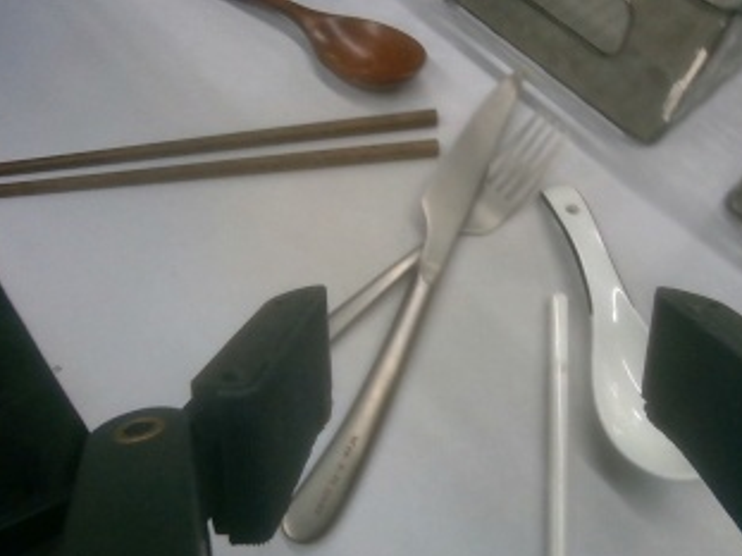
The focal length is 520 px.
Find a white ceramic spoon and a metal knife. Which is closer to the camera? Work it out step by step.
White ceramic spoon: pixel (640, 440), depth: about 18.0 cm
Metal knife: pixel (449, 196), depth: about 22.9 cm
Compare the depths: 18.0 < 22.9
Answer: white ceramic spoon
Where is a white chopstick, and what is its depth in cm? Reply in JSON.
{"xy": [559, 301], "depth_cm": 21.8}
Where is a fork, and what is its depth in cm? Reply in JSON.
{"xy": [509, 189], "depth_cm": 23.8}
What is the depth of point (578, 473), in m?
0.19
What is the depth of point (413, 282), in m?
0.21
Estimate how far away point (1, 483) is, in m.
0.23
